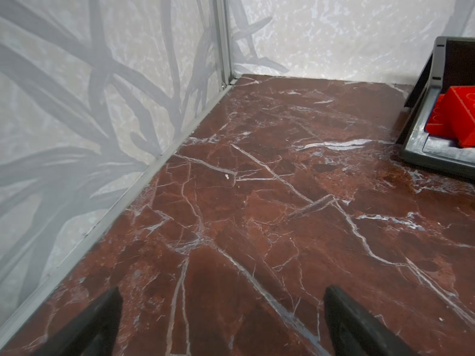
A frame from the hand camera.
Q: how much further does the gripper need to advance to be level with the black bin at x=453, y=162
Tell me briefly.
A: 113 mm more.
Q: The black bin at x=453, y=162 relative to the end effector axis, up/down, as seen from the wrist camera? Tell me briefly.
A: Nudge it 18 mm up.
Q: how far left or right do the fingers have to go to be in line with the black bin at x=453, y=162
Tell me briefly.
A: From here, 212 mm to the right.
